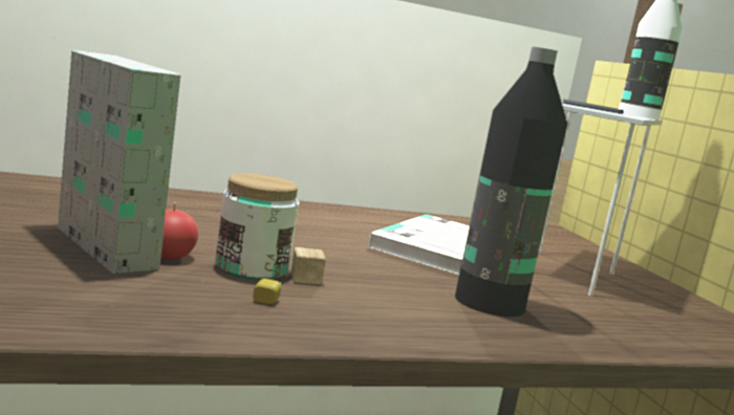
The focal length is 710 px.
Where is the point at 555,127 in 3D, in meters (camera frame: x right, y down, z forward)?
(0.210, -0.090, 0.785)

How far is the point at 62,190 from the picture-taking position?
2.814 feet

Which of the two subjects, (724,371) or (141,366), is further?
(724,371)

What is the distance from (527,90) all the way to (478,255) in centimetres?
19.7

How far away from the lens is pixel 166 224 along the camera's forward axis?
2.635 ft

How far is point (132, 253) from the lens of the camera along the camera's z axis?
2.497 ft

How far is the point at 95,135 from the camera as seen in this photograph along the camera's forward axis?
0.779 meters

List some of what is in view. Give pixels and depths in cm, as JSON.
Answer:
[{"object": "book", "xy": [424, 242], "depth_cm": 101.5}, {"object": "cube", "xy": [307, 266], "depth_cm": 81.9}, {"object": "bottle", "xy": [514, 192], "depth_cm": 79.6}]

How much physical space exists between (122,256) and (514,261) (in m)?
0.435

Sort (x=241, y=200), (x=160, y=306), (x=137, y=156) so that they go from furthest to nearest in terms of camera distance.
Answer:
(x=241, y=200), (x=137, y=156), (x=160, y=306)

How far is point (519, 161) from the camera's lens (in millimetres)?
789

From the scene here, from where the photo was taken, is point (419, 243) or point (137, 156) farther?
point (419, 243)

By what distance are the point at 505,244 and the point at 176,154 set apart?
2.299ft

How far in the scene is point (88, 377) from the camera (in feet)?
1.903

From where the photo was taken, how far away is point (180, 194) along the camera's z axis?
1.151 m

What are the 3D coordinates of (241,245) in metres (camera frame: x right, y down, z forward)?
(-0.140, 0.043, 0.793)

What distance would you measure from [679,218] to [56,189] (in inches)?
38.05

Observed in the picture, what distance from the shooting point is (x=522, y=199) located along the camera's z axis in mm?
797
